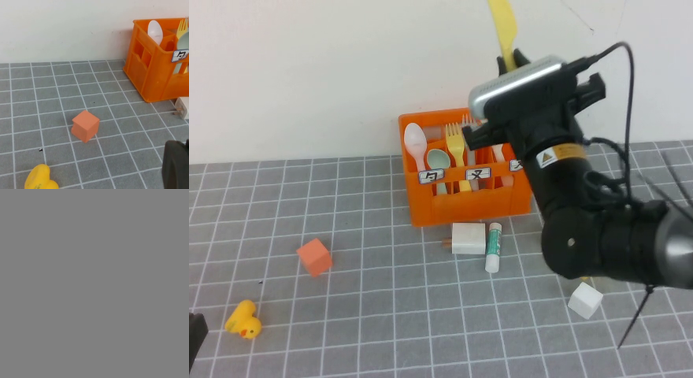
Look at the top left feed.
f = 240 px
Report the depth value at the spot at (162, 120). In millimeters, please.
Maybe 519mm.
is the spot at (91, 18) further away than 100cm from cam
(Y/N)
N
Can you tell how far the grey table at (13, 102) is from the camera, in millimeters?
The grey table at (13, 102) sits about 509mm away.
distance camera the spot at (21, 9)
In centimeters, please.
About 54.6cm from the camera.
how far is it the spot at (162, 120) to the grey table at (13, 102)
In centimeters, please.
The distance is about 32.5cm.
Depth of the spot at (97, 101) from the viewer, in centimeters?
I'd estimate 54.2cm.
